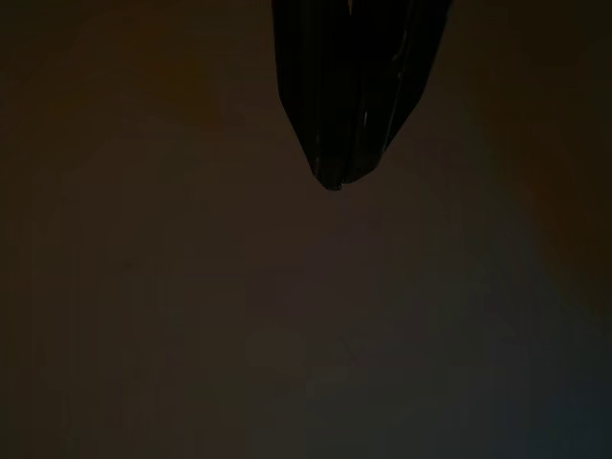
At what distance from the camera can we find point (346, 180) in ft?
0.32

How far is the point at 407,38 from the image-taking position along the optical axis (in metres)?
0.06

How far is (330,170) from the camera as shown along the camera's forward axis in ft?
0.30
